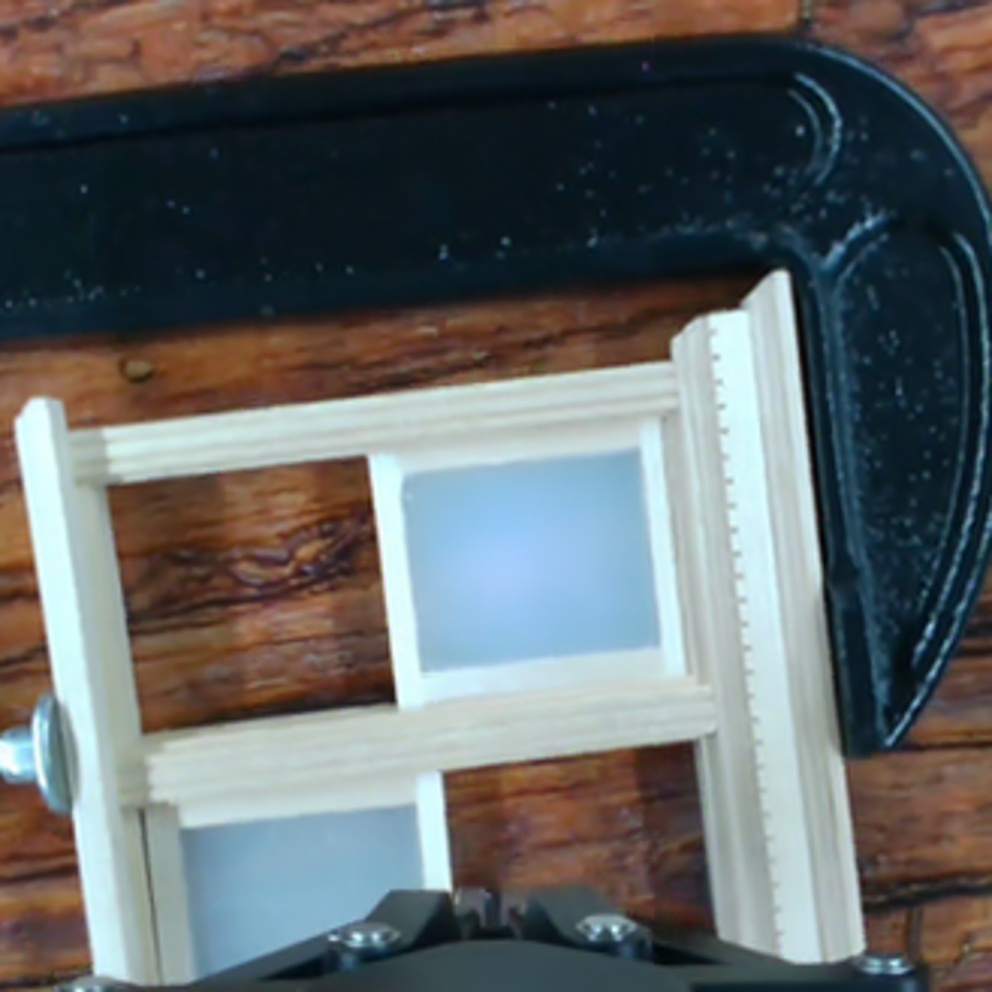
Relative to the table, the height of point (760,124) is 0.016 m.
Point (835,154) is 0.017 m above the table.
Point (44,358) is 0.000 m above the table.
